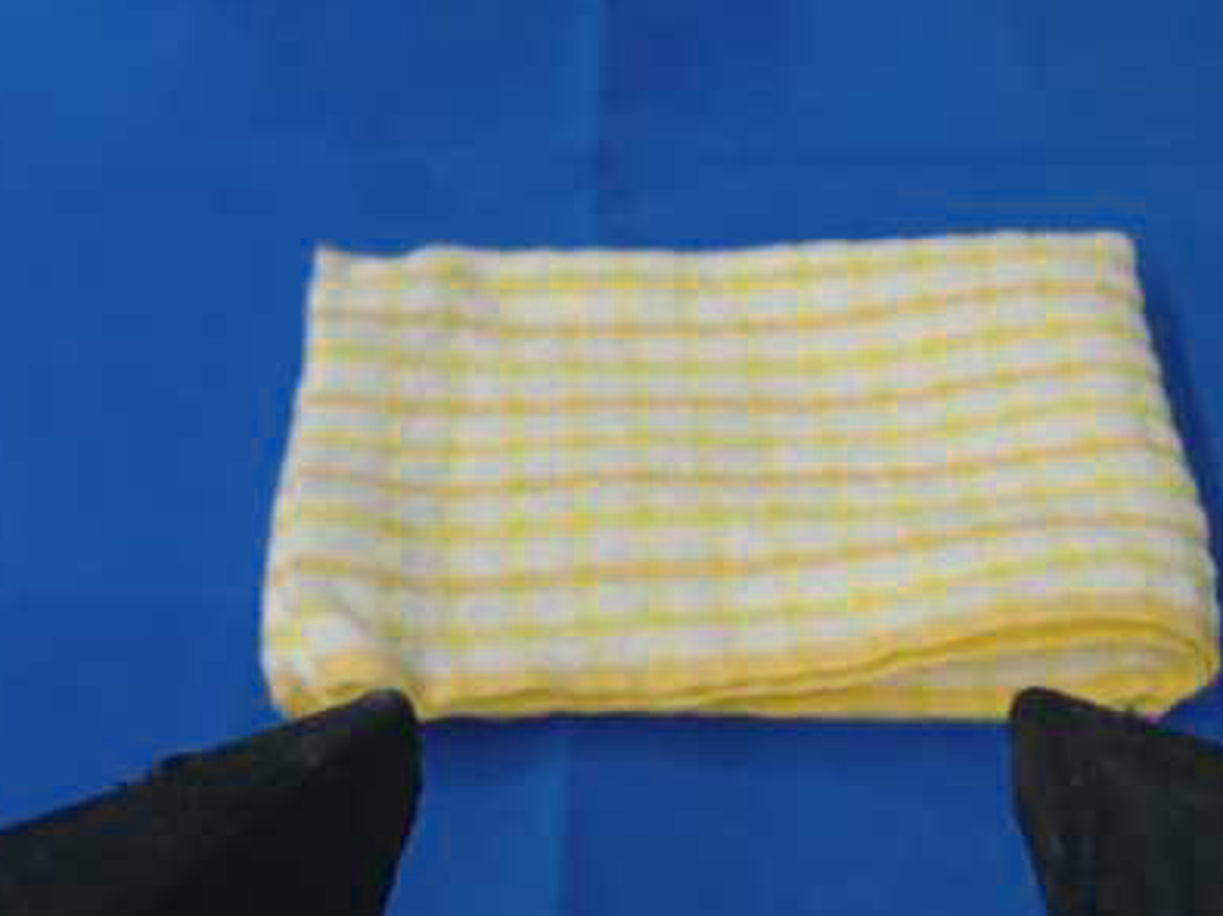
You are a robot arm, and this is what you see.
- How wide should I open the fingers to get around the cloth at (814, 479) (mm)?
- around 185 millimetres
